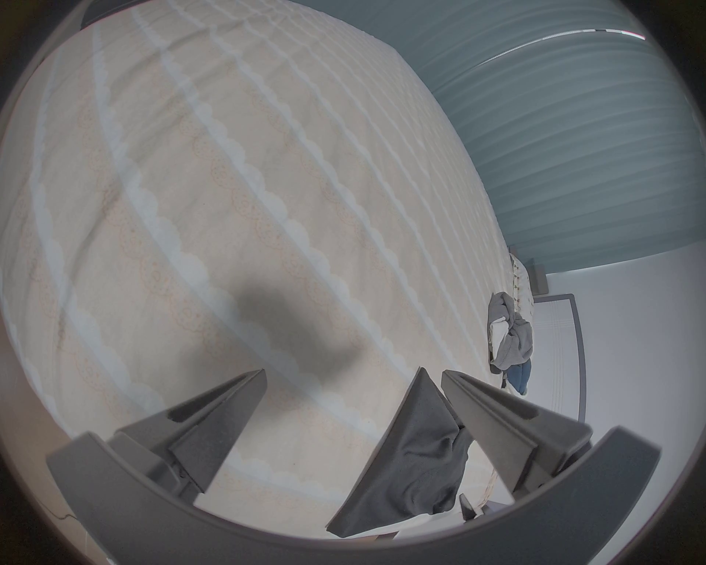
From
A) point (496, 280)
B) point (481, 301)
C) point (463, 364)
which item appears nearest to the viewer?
point (463, 364)

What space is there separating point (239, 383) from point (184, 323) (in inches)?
2.25

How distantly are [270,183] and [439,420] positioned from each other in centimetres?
34.5

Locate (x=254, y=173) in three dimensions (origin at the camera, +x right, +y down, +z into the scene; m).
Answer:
(-0.077, -0.086, 0.128)

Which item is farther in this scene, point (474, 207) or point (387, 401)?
point (474, 207)

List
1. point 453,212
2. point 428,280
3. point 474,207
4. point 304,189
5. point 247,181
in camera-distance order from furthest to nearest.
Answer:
point 474,207 > point 453,212 > point 428,280 > point 304,189 > point 247,181

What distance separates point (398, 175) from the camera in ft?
0.855

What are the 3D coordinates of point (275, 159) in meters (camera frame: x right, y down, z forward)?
(-0.067, -0.107, 0.141)

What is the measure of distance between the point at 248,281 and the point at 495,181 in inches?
64.17

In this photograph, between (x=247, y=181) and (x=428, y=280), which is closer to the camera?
(x=247, y=181)

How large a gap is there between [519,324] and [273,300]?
2.205 ft

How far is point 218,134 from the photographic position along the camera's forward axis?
109 mm

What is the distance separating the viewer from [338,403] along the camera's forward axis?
0.147m

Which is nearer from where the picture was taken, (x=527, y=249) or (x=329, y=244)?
(x=329, y=244)

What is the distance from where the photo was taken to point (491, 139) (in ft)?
2.942

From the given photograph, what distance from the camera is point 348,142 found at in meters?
0.202

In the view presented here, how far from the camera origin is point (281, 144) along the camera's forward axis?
146 millimetres

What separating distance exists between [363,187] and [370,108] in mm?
190

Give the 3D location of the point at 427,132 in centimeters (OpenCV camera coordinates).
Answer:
(19.9, -40.2, 40.8)

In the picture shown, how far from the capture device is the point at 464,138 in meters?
0.992

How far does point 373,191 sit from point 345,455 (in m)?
0.283

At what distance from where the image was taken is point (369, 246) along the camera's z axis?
0.649 feet

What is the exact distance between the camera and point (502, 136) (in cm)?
84.0
